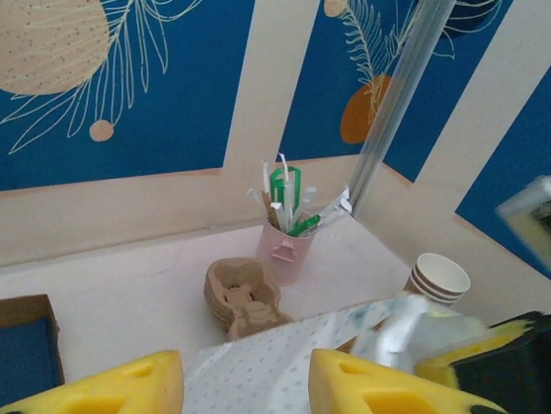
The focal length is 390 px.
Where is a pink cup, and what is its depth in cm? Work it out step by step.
Location: (283, 252)
Edges: (257, 248), (303, 262)
Size in pixels = √((303 - 257)² + (262 - 248)²) = 48 px
True size ≈ 8.5 cm
Depth = focal length × true size / size in pixels = 390 × 8.5 / 48 = 69.1 cm
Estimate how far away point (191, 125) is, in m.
0.663
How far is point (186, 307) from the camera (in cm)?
62.7
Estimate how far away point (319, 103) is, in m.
0.776
